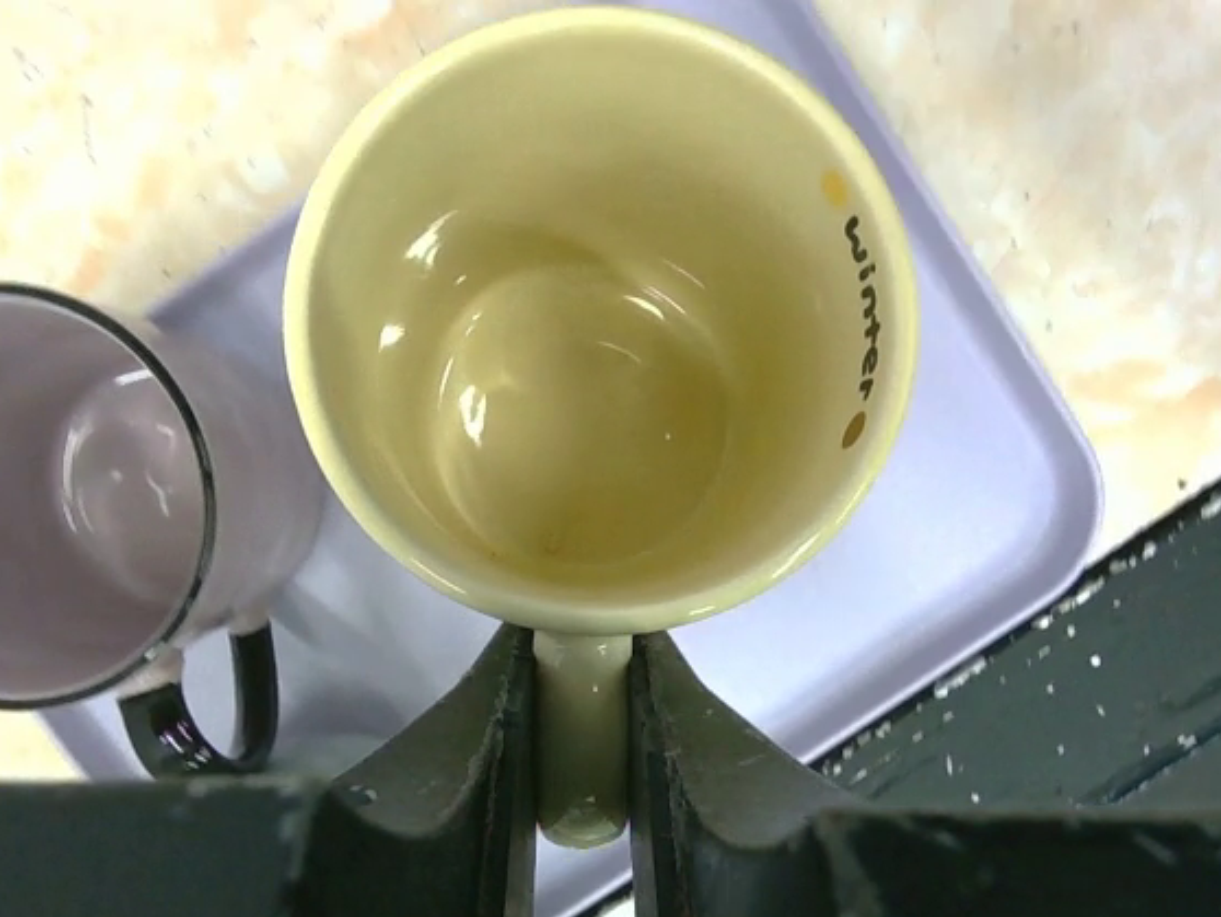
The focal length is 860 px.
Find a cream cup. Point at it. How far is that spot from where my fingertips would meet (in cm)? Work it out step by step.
Where the fingertips would meet: pixel (587, 637), depth ≈ 14.9 cm
Cream cup: pixel (605, 329), depth ≈ 14.2 cm
Forward = object depth - fingertip depth = 14.2 - 14.9 = -0.7 cm
Right of the fingertips ≈ 0.3 cm
Down from the fingertips ≈ -5.2 cm
Distance = √(forward² + right² + down²) = √((-0.7)² + 0.3² + (-5.2)²) = 5.3 cm
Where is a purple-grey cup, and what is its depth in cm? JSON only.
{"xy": [36, 493], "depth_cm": 24.4}
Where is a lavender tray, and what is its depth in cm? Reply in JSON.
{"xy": [987, 482], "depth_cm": 25.8}
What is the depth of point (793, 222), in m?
0.116
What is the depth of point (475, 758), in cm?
8.5
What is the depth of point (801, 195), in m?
0.112
